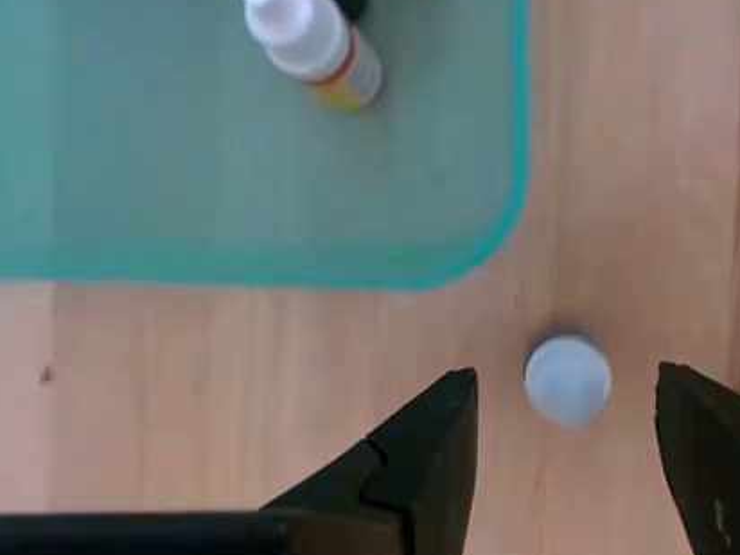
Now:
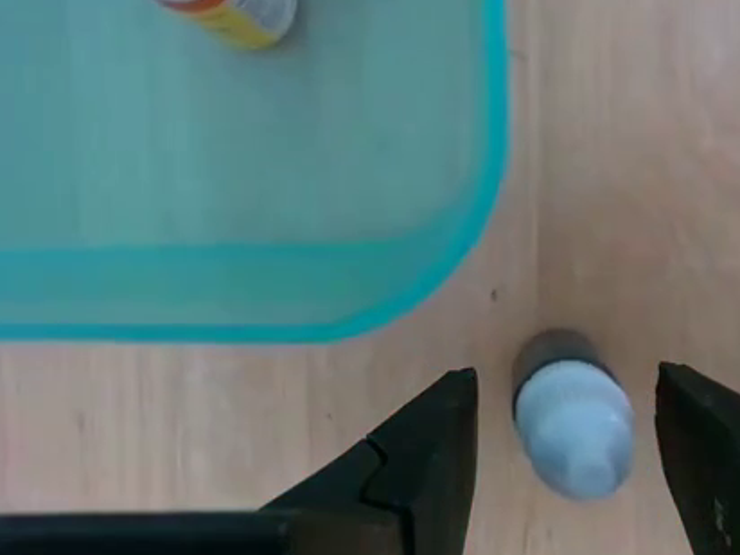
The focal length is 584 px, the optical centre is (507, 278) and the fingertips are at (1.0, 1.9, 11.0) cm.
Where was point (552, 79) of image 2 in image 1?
[566, 136]
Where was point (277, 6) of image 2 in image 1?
[369, 83]
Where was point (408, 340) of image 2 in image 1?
[451, 320]
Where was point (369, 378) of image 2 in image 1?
[419, 350]
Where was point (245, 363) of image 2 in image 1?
[327, 337]
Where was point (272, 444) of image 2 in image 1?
[342, 403]
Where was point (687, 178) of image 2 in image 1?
[667, 208]
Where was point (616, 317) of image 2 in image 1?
[611, 308]
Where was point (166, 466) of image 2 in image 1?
[261, 419]
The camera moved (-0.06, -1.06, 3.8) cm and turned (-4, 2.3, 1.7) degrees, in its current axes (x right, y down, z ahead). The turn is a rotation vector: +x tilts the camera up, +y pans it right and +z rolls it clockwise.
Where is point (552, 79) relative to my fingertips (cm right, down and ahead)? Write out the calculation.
Same point in image 1: (566, 136)
Lens distortion: small
Without the rotation = (566, 136) rotated by (4, -2.3, -1.7) degrees = (538, 91)
Disparity in x = 538 − 552 = -14 px
Pixels from centre = 538 − 507 = 31 px
Depth = (focal length × move right − pixels from centre × move ahead) / disparity = (584 × (-0.06) − 31 × 3.8) / (-14) = (-35.04 − 117.8) / (-14) = -152.84 / (-14) = 10.9 cm
Right of the camera = (x − centre x) × depth / focal length = (552 − 507) × 10.9 / 584 = 0.8 cm
Down from the camera = (y − centre y) × depth / focal length = (79 − 278) × 10.9 / 584 = -3.7 cm
Offset = (right, down, depth) − fingertips = (0.8, -3.7, 10.9) − (1.0, 1.9, 11.0) = (-0.2, -5.6, -0.1) cm
Between the fingers? no
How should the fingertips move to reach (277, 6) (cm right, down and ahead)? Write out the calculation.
Same point in image 1: (369, 83)
Lens distortion: small
Without the rotation = (369, 83) rotated by (4, -2.3, -1.7) degrees = (333, 39)
Disparity in x = 333 − 277 = 56 px
Pixels from centre = 333 − 507 = -174 px
Depth = (focal length × move right − pixels from centre × move ahead) / disparity = (584 × (-0.06) − (-174) × 3.8) / 56 = (-35.04 − (-661.2)) / 56 = 626.16 / 56 = 11.2 cm
Right of the camera = (x − centre x) × depth / focal length = (277 − 507) × 11.2 / 584 = -4.4 cm
Down from the camera = (y − centre y) × depth / focal length = (6 − 278) × 11.2 / 584 = -5.2 cm
Offset = (right, down, depth) − fingertips = (-4.4, -5.2, 11.2) − (1.0, 1.9, 11.0) = (-5.4, -7.1, 0.2) cm
Between the fingers? no
